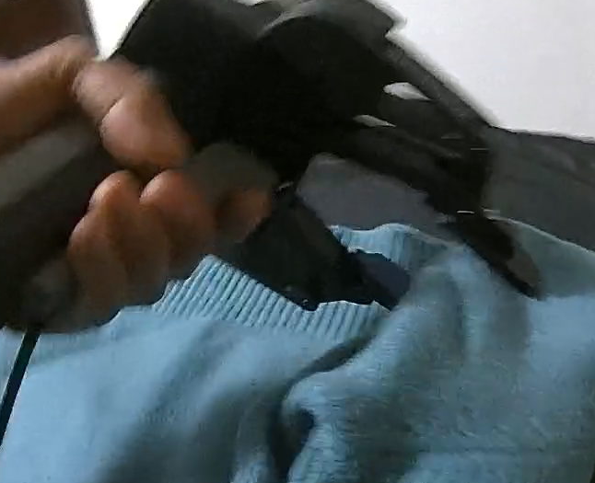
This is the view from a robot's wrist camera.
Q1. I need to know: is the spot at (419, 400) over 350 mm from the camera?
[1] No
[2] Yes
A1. [1]

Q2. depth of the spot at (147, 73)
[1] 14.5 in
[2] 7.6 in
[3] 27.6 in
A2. [2]

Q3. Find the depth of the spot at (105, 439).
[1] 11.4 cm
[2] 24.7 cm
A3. [2]

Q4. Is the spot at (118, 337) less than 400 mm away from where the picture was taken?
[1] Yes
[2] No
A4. [1]

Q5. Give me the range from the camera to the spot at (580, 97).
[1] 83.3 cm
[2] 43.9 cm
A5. [1]

